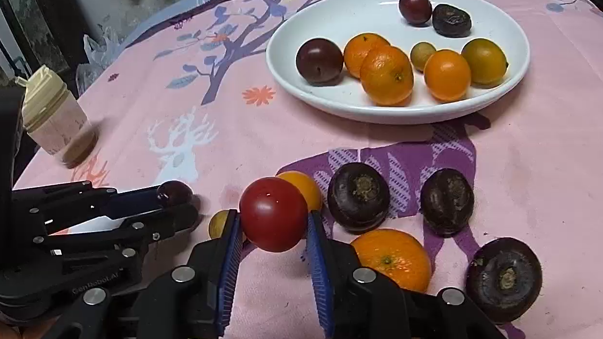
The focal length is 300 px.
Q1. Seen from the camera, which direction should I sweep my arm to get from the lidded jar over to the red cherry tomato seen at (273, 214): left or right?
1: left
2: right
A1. 2

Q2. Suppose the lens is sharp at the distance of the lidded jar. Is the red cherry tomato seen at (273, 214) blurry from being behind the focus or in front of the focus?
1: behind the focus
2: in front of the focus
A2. 2

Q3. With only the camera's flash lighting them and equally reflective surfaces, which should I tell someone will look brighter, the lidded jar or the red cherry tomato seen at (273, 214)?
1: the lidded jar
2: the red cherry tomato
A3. 2

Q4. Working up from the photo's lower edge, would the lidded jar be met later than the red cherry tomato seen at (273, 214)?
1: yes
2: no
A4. 1

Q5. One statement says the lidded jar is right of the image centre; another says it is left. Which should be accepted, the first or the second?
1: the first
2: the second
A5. 2

